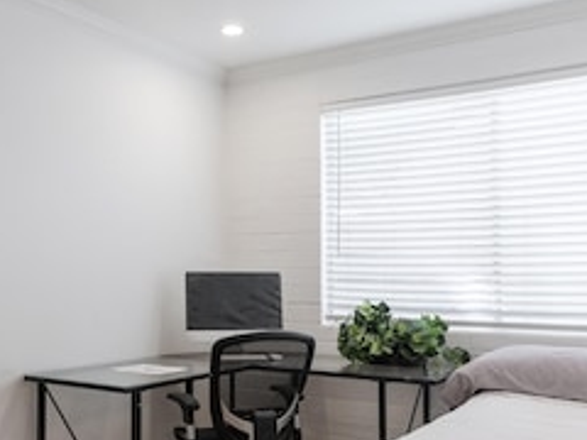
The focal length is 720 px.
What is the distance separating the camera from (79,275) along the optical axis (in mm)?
3655

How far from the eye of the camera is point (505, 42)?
404 cm

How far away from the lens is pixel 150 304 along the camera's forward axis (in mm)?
4144

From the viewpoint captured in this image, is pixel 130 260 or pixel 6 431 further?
pixel 130 260

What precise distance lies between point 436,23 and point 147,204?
74.7 inches

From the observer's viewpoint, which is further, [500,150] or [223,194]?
[223,194]

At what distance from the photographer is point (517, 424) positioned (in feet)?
8.78

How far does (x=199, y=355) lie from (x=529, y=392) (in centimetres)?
186

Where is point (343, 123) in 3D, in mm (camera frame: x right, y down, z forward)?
(287, -586, 4535)

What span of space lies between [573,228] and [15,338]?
284cm

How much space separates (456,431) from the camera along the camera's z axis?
2.53 metres

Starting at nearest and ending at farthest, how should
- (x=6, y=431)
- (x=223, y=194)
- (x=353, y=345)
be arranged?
(x=6, y=431) → (x=353, y=345) → (x=223, y=194)

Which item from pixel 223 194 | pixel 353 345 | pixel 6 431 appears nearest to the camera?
pixel 6 431

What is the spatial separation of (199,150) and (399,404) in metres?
1.99

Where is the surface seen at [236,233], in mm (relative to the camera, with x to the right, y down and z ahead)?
(-404, 98, 4800)

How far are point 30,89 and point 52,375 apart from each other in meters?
1.39

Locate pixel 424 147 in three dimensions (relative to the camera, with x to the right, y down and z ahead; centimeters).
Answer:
(73, -41, 429)

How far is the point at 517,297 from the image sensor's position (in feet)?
13.0

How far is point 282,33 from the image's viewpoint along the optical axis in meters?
4.19

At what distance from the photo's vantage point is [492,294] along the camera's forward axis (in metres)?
4.03

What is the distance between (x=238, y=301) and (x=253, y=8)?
1.61 meters

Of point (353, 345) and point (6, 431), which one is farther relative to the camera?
point (353, 345)

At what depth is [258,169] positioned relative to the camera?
4740mm
